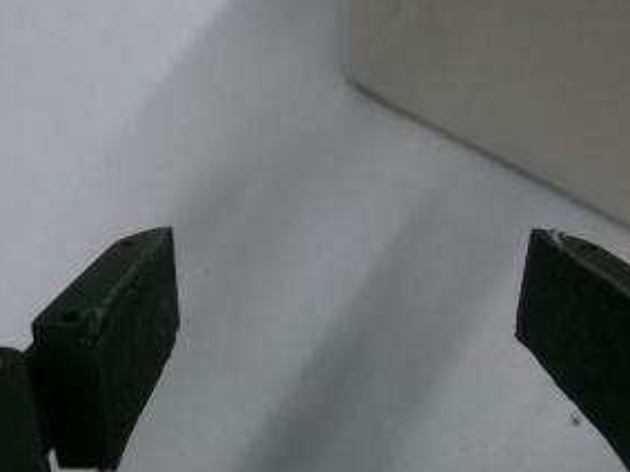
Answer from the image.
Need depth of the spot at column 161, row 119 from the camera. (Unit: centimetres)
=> Approx. 19.9 cm.
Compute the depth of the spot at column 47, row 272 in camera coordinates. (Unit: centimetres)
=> Approx. 18.4 cm.
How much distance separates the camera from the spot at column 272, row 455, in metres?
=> Approx. 0.165 m.
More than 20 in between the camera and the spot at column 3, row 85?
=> No.
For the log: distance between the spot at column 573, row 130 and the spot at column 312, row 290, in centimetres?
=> Approx. 10.0 cm.
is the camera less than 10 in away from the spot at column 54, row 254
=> Yes.
